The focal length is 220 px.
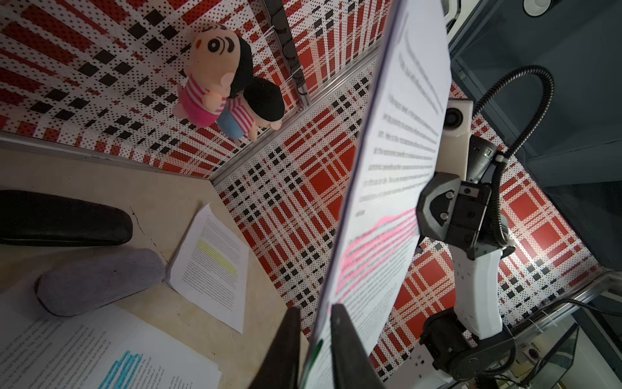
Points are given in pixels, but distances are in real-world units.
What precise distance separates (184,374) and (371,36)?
3.132ft

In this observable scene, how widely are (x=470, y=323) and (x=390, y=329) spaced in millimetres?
465

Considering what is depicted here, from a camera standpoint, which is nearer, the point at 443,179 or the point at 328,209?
the point at 443,179

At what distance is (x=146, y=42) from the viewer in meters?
0.369

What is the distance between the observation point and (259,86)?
54.2cm

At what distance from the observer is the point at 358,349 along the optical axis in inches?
2.72

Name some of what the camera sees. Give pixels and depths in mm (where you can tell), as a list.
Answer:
- green paperclip (316,351)
- grey case (101,281): 285 mm
- black case (63,218): 294 mm

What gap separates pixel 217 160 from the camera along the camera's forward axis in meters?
0.804

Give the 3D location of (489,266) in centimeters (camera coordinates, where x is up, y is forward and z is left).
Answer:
(-10.6, 33.3, -26.8)

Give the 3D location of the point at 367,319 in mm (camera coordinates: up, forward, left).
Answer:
(-85, 157, -38)

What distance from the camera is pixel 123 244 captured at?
38.1 centimetres

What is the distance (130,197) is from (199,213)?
193mm

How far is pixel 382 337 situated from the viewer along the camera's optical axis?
785 mm

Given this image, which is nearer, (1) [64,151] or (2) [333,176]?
(1) [64,151]

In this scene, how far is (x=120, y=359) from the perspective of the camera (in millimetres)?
287

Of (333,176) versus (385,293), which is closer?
(385,293)

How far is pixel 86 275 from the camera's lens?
0.903 ft

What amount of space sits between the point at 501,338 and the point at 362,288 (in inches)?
17.17
